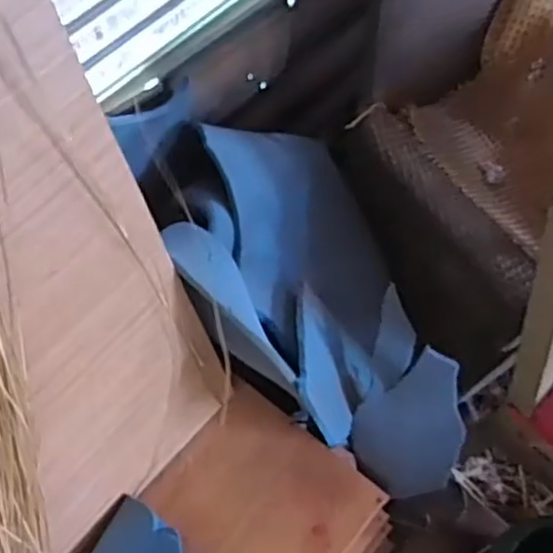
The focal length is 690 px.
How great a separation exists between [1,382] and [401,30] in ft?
2.787

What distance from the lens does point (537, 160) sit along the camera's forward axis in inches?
53.28

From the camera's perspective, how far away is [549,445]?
1.212 metres

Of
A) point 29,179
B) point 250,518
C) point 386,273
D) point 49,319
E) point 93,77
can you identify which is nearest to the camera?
point 29,179

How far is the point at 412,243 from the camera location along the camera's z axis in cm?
122.5

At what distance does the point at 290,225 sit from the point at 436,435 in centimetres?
41.6

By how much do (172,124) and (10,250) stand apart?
0.469 metres

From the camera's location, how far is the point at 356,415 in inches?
45.26

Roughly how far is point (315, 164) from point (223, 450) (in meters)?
0.548

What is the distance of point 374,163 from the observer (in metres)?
1.228

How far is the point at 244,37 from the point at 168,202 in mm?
288

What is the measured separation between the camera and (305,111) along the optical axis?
1.357m

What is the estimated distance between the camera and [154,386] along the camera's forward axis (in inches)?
39.57

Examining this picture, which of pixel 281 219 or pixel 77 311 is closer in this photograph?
pixel 77 311

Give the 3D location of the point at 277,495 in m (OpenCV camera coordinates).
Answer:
(-0.002, 0.356, 1.106)

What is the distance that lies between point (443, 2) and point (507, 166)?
324 mm

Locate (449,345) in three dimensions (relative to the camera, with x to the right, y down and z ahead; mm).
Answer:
(304, 130, 1314)

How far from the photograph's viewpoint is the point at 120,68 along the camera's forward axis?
95.5cm

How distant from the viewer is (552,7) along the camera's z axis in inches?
52.93

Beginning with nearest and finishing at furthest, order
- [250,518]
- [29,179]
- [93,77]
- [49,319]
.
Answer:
[29,179] → [49,319] → [93,77] → [250,518]

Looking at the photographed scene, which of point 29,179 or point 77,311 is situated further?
point 77,311

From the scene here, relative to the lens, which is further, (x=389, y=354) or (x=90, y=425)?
(x=389, y=354)

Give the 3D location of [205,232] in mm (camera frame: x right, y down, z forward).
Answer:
(-107, -61, 989)
